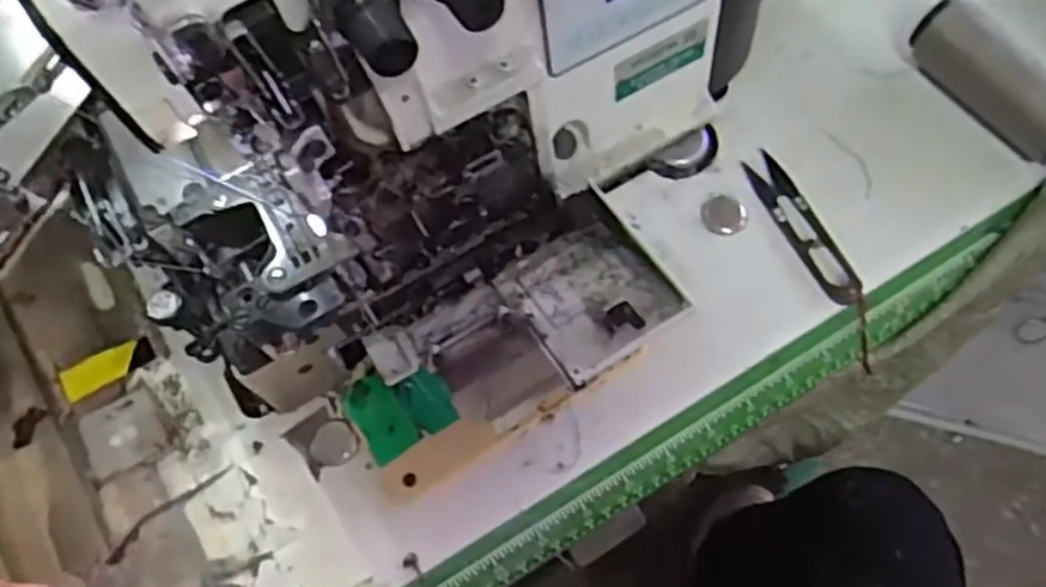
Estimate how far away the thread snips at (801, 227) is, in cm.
43.9
